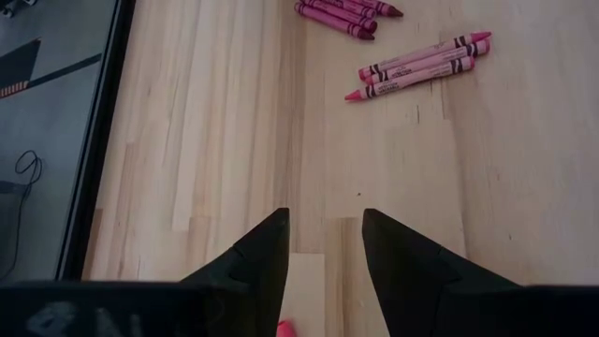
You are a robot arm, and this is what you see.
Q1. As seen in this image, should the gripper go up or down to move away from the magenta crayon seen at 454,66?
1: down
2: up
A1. 1

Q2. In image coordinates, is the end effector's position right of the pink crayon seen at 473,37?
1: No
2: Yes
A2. 1

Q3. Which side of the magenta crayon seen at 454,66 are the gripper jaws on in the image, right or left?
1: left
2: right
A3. 1

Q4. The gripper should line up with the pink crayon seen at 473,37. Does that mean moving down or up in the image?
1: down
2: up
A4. 2

